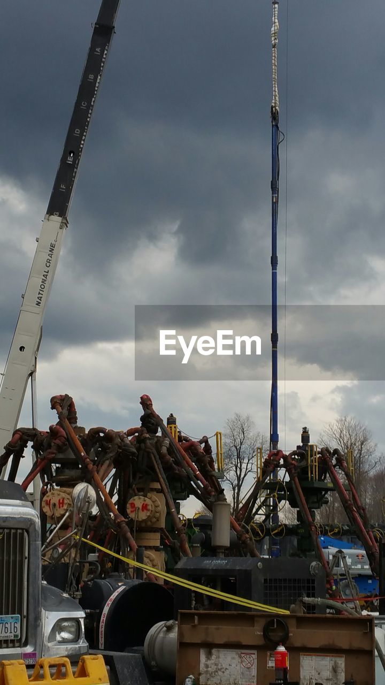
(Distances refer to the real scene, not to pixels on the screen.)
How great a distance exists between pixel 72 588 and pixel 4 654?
1.82m

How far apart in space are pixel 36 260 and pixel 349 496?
1346 centimetres

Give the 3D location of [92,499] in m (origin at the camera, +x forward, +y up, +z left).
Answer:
(8.66, -1.58, 1.01)

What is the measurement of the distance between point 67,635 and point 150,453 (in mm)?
16083

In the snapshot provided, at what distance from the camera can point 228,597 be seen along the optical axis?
1069 centimetres

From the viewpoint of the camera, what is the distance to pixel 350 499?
29469 millimetres

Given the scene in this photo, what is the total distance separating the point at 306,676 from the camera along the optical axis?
922cm

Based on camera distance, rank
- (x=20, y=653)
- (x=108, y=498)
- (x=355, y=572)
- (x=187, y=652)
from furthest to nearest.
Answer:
(x=355, y=572), (x=108, y=498), (x=187, y=652), (x=20, y=653)

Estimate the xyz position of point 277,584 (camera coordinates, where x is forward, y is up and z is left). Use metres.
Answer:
(11.46, -3.22, -1.13)

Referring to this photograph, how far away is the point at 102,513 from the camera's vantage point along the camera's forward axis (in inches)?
912

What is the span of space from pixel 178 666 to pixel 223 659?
1.65 feet

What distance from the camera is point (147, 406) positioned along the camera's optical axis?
25.3m

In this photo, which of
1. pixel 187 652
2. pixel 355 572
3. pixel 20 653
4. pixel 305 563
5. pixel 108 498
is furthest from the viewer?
pixel 355 572

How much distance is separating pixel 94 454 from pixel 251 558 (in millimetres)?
13292

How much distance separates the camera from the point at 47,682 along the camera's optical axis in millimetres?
6719

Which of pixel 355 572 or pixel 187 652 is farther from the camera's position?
pixel 355 572

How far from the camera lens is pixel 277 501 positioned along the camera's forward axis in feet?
93.7

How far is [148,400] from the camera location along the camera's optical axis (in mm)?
25500

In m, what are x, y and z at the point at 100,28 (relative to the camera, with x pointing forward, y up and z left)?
(31.05, 11.31, 3.32)

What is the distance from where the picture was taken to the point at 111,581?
1166 centimetres

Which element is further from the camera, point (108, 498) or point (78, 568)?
point (108, 498)

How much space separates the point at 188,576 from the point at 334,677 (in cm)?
281

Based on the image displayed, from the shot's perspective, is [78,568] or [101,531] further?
[101,531]
